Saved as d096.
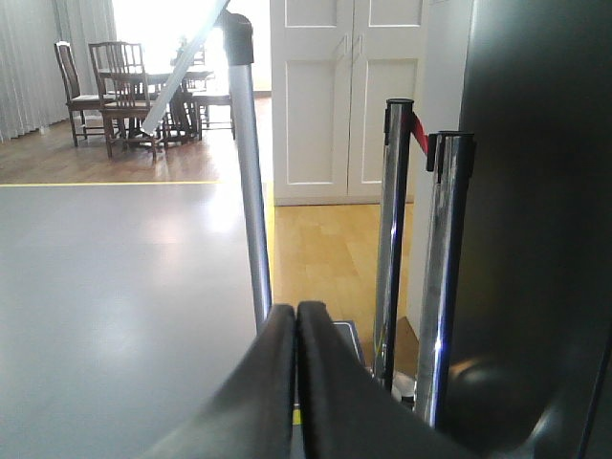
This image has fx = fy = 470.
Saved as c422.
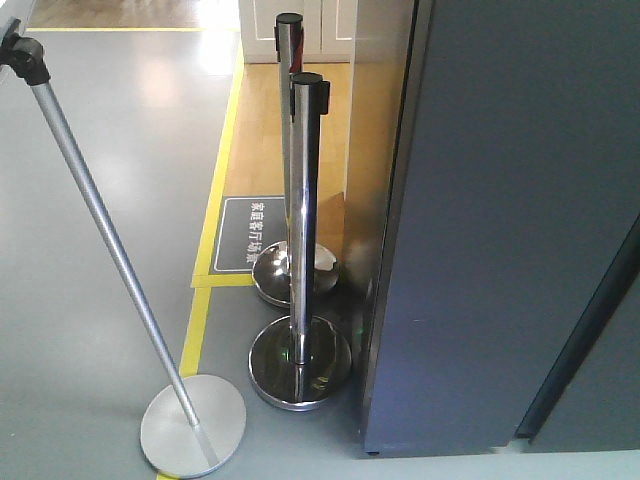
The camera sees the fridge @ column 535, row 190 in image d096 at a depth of 0.78 m.
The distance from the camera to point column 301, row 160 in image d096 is 2.53 m.
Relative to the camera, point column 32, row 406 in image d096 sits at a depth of 1.42 m.
